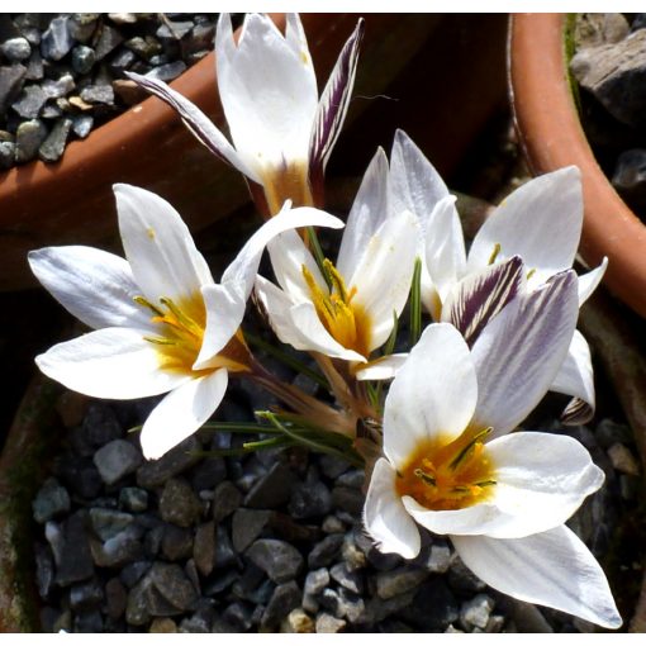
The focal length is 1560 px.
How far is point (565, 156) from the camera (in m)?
0.342
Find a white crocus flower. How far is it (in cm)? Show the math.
Location: (490, 460)
Edges: (452, 326), (523, 599)
Apparent size = √((523 − 452)² + (599 − 326)²) = 282 px
Real size ≈ 4.8 cm
Depth = focal length × real size ÷ apparent size = 1560 × 4.8 ÷ 282 = 26.6 cm
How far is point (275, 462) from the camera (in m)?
0.355
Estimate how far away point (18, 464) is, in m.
0.363
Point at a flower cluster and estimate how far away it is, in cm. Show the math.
Location: (359, 323)
Edges: (131, 75), (617, 617)
Apparent size = √((617 − 131)² + (617 − 75)²) = 728 px
Real size ≈ 12.9 cm
Depth = focal length × real size ÷ apparent size = 1560 × 12.9 ÷ 728 = 27.6 cm
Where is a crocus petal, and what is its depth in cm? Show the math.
Location: (544, 573)
Edges: (451, 537), (613, 601)
Apparent size = √((613 − 451)² + (601 − 537)²) = 174 px
Real size ≈ 2.9 cm
Depth = focal length × real size ÷ apparent size = 1560 × 2.9 ÷ 174 = 26.0 cm
